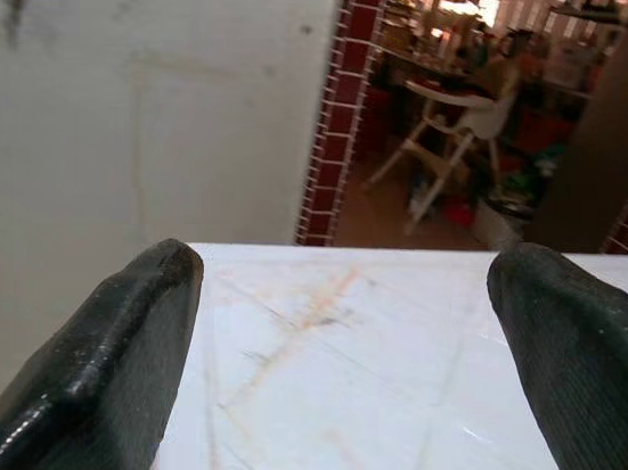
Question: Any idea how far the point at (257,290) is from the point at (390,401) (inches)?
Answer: Just about 5.6 in.

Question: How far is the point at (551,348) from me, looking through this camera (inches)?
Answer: It's 3.2 in away.

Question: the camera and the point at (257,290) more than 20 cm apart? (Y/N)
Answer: Y.

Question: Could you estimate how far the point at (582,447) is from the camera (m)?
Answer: It's roughly 0.072 m from the lens.

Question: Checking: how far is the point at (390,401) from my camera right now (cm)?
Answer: Its depth is about 30.5 cm.

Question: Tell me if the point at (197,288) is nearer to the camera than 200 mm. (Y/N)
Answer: Y.

